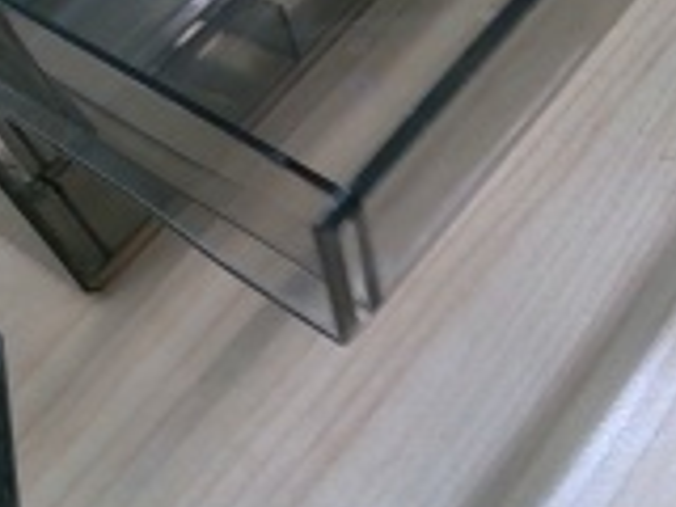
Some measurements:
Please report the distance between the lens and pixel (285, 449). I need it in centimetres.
19 centimetres
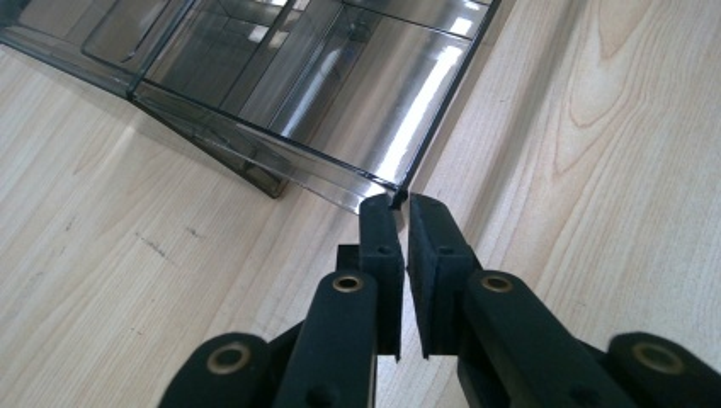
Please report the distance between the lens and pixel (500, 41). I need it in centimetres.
21 centimetres
